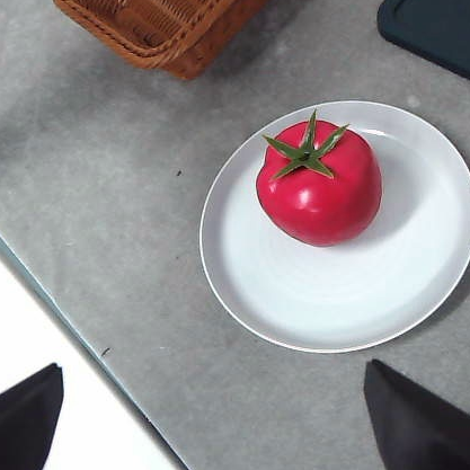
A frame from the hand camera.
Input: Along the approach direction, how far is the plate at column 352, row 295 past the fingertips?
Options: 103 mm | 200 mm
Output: 200 mm
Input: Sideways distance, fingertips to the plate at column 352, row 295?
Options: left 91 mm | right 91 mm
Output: right 91 mm
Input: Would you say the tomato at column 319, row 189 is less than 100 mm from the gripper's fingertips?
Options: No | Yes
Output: No
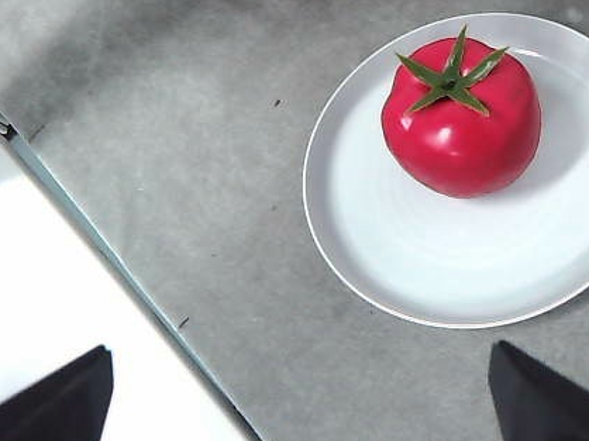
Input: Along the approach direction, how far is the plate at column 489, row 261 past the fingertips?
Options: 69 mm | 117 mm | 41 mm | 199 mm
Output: 199 mm
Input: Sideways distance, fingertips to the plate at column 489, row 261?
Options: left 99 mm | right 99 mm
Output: right 99 mm
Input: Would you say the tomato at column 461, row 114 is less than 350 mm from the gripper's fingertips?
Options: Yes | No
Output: Yes
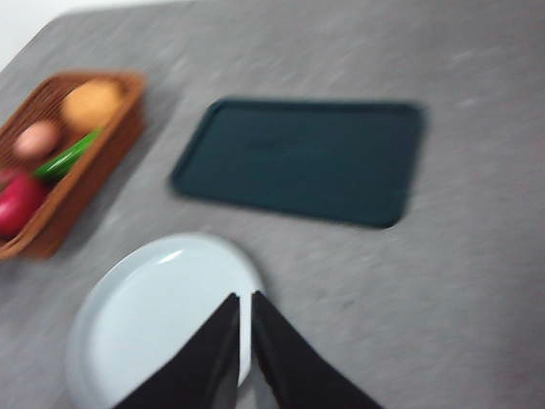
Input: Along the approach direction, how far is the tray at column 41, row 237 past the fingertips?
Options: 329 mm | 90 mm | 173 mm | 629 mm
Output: 329 mm
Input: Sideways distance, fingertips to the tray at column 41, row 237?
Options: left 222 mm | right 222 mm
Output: left 222 mm
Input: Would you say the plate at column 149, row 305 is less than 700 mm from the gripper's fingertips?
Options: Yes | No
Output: Yes
